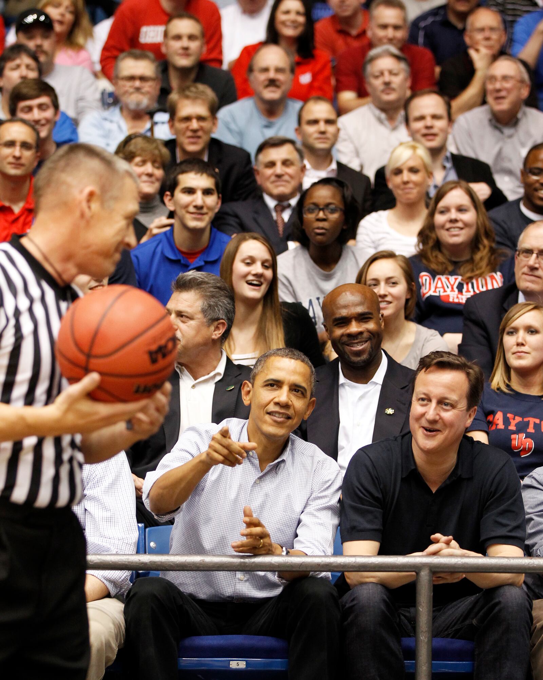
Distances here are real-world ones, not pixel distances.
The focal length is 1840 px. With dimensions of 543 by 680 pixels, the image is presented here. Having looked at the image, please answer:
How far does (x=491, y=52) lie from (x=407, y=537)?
973 cm

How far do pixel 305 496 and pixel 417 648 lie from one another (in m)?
1.30

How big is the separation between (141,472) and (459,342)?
2.83 m

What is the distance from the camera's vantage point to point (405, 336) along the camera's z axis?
402 inches

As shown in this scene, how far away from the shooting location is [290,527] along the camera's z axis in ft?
23.9

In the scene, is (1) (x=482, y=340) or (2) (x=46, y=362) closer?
(2) (x=46, y=362)

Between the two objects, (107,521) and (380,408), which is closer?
(107,521)

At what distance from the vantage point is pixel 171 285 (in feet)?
30.8

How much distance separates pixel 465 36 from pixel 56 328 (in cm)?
1291

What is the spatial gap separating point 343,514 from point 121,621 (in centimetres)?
100

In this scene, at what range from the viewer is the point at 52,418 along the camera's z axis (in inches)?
158

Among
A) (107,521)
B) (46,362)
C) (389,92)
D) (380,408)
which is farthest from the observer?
(389,92)

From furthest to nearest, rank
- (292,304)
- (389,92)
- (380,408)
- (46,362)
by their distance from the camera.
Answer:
(389,92) > (292,304) > (380,408) > (46,362)

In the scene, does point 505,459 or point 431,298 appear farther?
point 431,298

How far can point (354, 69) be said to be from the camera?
650 inches

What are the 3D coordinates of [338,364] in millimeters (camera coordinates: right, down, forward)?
(342, 123, 9375)

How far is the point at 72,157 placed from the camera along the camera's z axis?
4.55 m

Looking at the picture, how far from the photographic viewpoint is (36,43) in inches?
606

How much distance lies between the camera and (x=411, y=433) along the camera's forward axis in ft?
24.8

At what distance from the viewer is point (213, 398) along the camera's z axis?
28.7 feet

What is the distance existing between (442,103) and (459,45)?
3.82 metres

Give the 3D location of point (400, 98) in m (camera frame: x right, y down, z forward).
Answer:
(1.05, -1.96, 14.95)

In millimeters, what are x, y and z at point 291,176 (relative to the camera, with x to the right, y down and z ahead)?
(134, -1124, 12656)
